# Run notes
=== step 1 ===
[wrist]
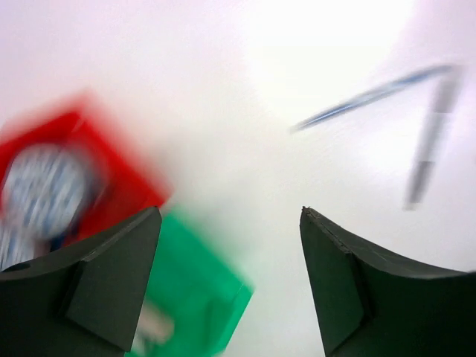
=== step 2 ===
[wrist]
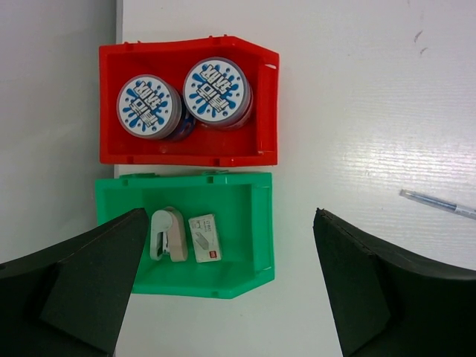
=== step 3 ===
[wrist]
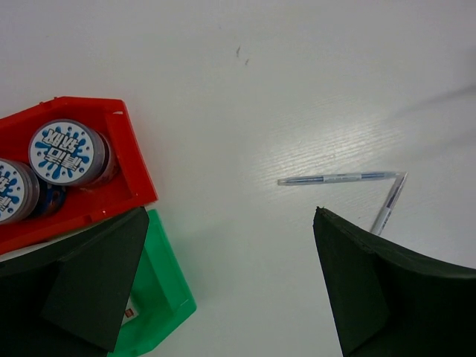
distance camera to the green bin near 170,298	298 millimetres.
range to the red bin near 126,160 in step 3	304 millimetres.
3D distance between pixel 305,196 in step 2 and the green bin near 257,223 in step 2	73 millimetres.
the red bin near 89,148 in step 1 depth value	254 millimetres.
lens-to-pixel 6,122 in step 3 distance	265 millimetres.
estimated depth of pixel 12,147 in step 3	293 millimetres.
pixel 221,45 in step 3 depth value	362 millimetres.
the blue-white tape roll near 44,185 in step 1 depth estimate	226 millimetres.
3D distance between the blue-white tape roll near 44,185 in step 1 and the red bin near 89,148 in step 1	47 millimetres.
